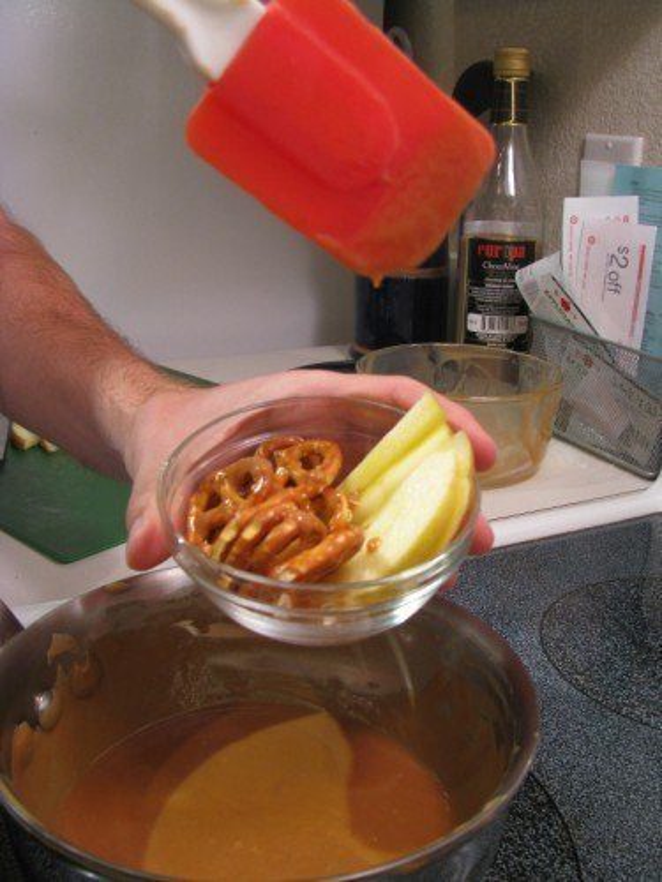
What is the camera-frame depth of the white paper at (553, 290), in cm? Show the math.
Edges: (554, 252), (594, 336)
True span parallel to the image plane: about 10.0 cm
Span in pixels = sqrt((594 - 554)^2 + (336 - 252)^2) = 93 px
Focal length: about 890 px
Depth = focal length * true span / span in pixels = 890 * 10.0 / 93 = 95.7 cm
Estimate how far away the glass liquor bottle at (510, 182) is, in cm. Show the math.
Edges: (526, 49), (488, 345)
True span parallel to the image plane: about 34.0 cm
Span in pixels = sqrt((526 - 488)^2 + (345 - 49)^2) = 298 px
Depth = focal length * true span / span in pixels = 890 * 34.0 / 298 = 101.5 cm
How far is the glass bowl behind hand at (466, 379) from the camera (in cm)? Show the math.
Edges: (356, 370), (557, 370)
True span parallel to the image plane: about 21.0 cm
Span in pixels = 557 - 356 = 201 px
Depth = focal length * true span / span in pixels = 890 * 21.0 / 201 = 93.0 cm
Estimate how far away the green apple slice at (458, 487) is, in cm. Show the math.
Edges: (461, 432), (443, 551)
True span parallel to the image plane: about 6.5 cm
Span in pixels = sqrt((461 - 443)^2 + (551 - 432)^2) = 120 px
Depth = focal length * true span / span in pixels = 890 * 6.5 / 120 = 48.2 cm
